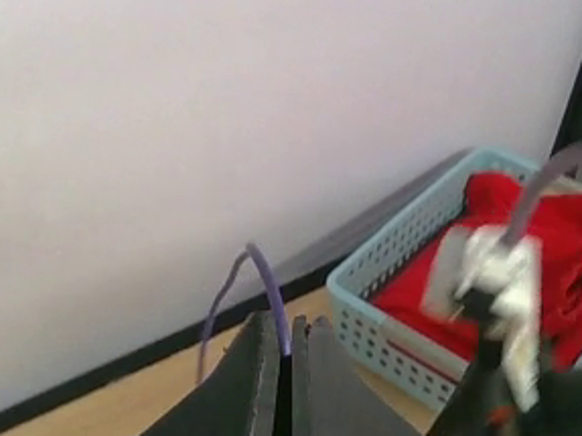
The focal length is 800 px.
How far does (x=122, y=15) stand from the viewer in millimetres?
533

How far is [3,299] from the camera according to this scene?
23.88 inches

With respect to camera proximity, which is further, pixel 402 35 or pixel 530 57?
pixel 530 57

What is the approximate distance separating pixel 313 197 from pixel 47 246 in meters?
0.26

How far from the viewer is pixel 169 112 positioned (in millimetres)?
602

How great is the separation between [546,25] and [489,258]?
0.55 metres

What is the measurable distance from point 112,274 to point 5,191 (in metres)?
0.14

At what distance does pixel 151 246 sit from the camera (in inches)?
26.41

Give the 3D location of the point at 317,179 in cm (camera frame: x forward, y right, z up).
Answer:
(74.9, 2.5, 3.6)

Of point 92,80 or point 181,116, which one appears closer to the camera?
point 92,80

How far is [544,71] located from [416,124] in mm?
190

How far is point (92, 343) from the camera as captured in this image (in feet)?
2.27

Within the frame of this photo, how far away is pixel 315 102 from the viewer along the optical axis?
69.0cm

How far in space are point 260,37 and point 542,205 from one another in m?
0.36

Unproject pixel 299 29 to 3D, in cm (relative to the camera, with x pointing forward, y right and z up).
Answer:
(63.2, 0.6, 14.9)

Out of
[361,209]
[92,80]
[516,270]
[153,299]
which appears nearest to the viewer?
[516,270]

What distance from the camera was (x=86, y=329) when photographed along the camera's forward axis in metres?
0.68

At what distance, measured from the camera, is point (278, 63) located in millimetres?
640

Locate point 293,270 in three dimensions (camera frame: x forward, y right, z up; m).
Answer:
(0.809, 0.002, -0.054)

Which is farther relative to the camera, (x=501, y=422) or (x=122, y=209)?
(x=122, y=209)

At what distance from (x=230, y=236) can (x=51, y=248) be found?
17.2 centimetres

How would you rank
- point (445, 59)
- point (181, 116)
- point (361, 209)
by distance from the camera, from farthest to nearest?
point (361, 209) → point (445, 59) → point (181, 116)

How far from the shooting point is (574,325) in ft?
2.13
